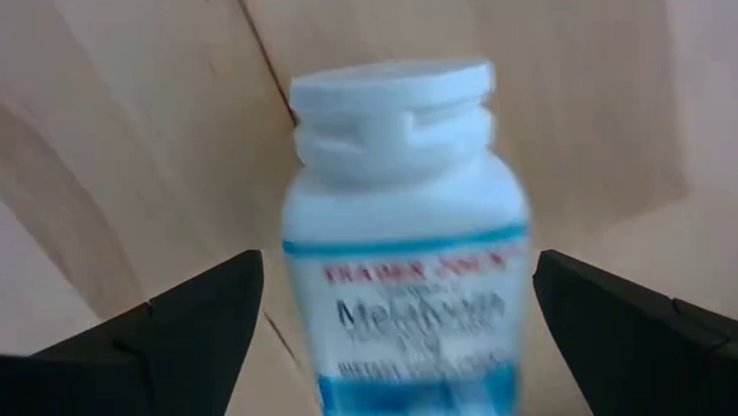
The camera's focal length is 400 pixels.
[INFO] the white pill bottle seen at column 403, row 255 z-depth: 7.5 cm
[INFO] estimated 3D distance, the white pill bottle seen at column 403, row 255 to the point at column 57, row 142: 10.4 cm
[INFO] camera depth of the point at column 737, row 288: 13.4 cm
